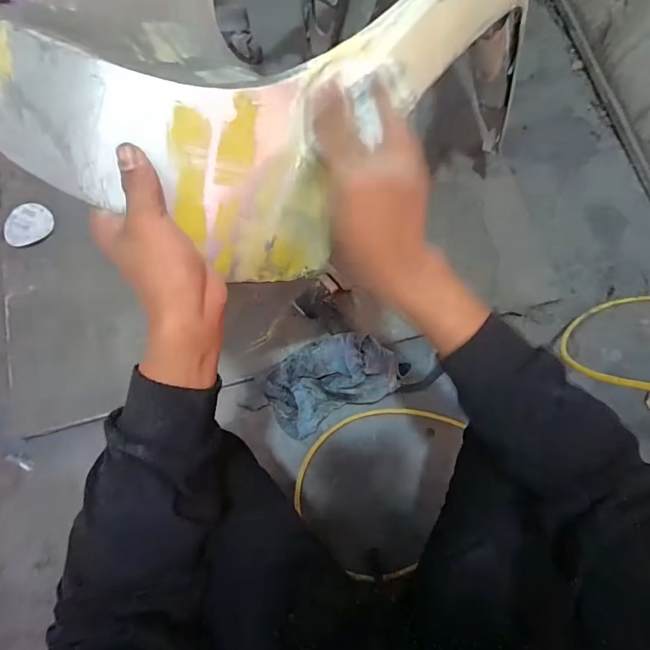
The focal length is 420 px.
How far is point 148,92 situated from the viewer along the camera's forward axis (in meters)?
0.280

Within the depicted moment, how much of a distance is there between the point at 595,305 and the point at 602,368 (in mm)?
115

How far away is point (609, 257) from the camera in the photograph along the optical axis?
32.19 inches

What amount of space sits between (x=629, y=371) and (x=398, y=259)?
672mm

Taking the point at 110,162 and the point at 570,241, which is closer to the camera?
the point at 110,162

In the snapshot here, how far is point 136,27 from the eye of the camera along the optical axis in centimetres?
46.9

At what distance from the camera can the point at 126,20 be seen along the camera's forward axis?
1.511 ft

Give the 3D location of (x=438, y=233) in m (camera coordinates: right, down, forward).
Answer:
(0.213, -0.172, 0.784)

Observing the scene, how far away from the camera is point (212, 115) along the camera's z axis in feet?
0.971

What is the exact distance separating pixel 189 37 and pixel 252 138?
0.308 meters

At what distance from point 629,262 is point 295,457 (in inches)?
28.54

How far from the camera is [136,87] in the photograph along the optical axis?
0.278 m

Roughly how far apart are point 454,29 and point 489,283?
1.469ft

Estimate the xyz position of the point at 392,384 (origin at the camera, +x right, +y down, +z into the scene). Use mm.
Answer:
(109, 96, 673)

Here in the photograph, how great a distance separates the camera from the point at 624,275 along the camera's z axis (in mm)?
796

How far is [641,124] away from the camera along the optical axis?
81.2cm

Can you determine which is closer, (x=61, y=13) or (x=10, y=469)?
(x=61, y=13)

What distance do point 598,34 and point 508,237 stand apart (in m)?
0.495

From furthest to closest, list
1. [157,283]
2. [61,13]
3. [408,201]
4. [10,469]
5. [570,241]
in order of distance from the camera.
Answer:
1. [570,241]
2. [10,469]
3. [61,13]
4. [408,201]
5. [157,283]

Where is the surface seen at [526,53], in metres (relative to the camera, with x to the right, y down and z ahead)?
(0.463, -0.623, 0.959)

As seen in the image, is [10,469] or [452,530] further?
[10,469]

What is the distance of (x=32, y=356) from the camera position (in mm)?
773

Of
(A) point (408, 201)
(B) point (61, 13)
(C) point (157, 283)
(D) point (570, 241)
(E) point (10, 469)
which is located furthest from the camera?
(D) point (570, 241)
